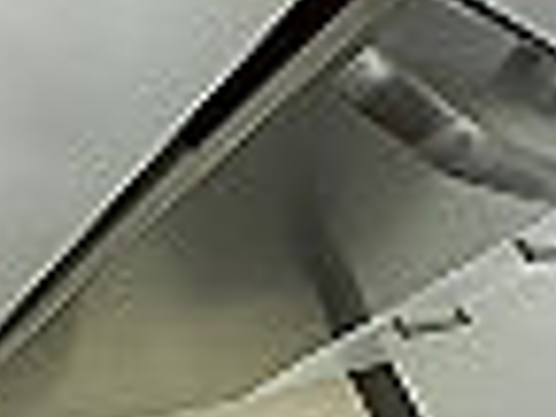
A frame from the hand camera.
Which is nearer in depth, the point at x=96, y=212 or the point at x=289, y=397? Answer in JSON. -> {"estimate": "point at x=96, y=212"}
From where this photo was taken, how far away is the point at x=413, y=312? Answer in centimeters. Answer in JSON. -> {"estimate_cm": 112.0}
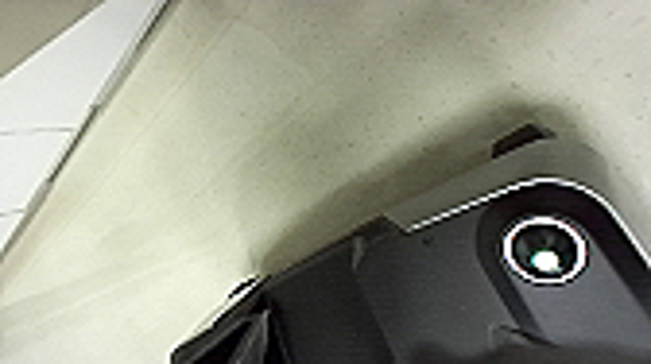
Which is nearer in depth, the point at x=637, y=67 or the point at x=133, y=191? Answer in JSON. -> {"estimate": "point at x=637, y=67"}
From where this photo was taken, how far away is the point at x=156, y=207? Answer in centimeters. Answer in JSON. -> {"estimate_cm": 94.2}
